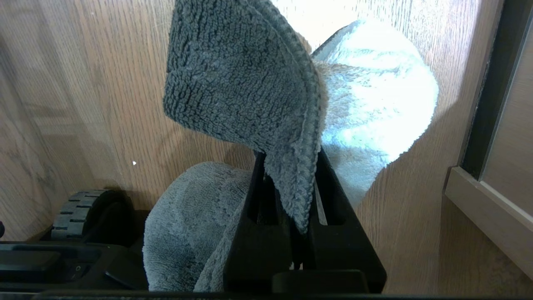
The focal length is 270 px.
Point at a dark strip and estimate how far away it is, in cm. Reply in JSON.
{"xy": [515, 20], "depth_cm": 35.6}
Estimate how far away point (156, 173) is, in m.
0.507
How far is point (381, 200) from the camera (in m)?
0.518
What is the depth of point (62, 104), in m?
0.459
